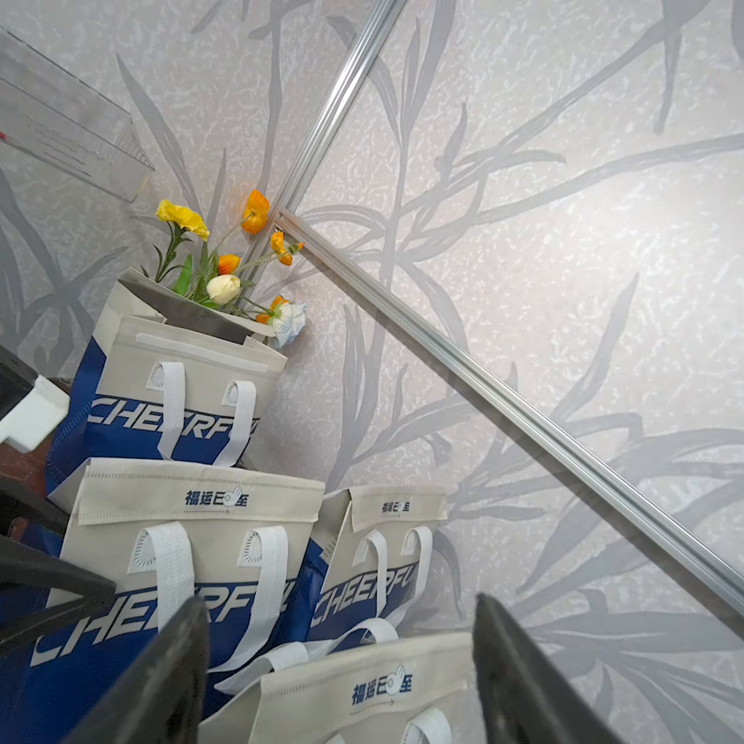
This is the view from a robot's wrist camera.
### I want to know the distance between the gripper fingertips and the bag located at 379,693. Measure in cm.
Measured from the fingertips, the bag located at 379,693 is 20.2 cm away.

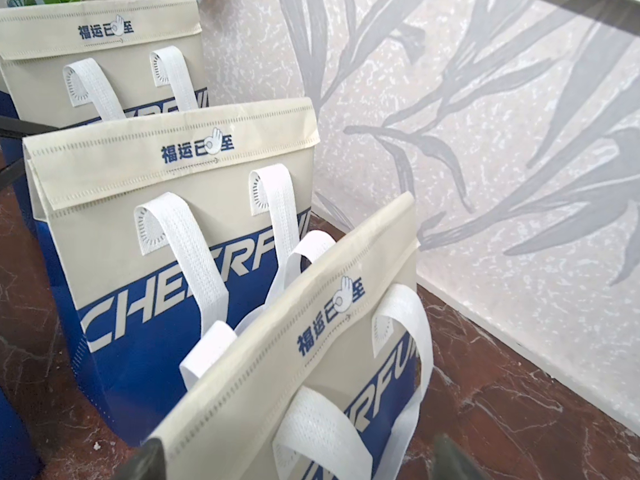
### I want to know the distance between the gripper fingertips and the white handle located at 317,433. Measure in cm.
Measured from the fingertips, the white handle located at 317,433 is 7.7 cm away.

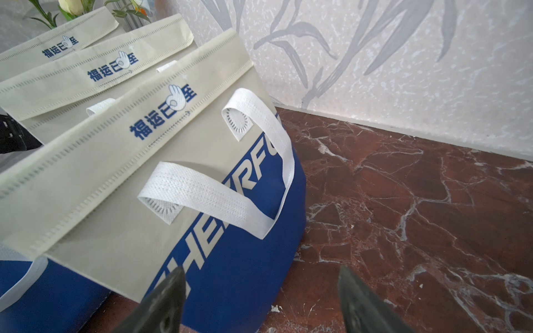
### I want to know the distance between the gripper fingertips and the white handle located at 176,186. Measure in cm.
Measured from the fingertips, the white handle located at 176,186 is 7.6 cm away.

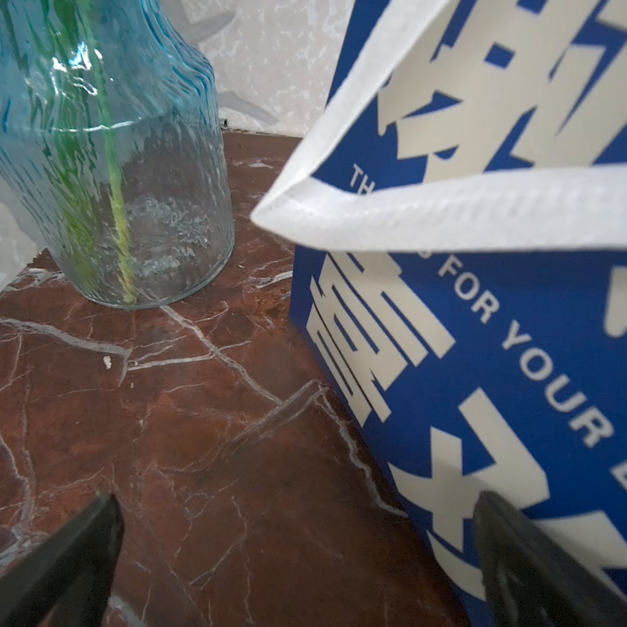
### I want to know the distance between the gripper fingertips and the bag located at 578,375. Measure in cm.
Measured from the fingertips, the bag located at 578,375 is 7.3 cm away.

